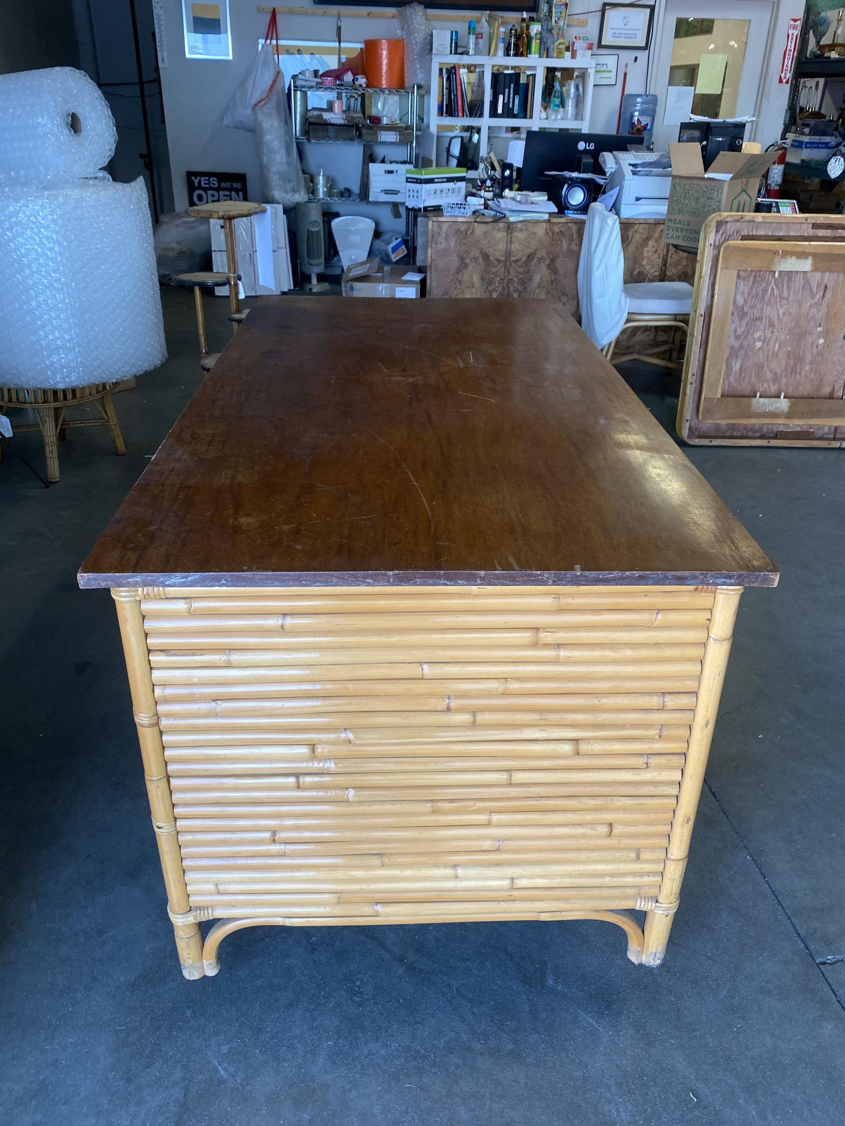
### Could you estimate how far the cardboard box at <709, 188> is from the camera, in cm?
about 481cm

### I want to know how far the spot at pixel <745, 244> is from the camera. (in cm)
about 427cm

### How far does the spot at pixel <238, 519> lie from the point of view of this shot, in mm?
about 2507mm

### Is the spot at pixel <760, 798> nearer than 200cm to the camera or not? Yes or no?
no

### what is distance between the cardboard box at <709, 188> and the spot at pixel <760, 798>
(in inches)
about 108in

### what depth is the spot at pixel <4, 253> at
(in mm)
about 3866mm

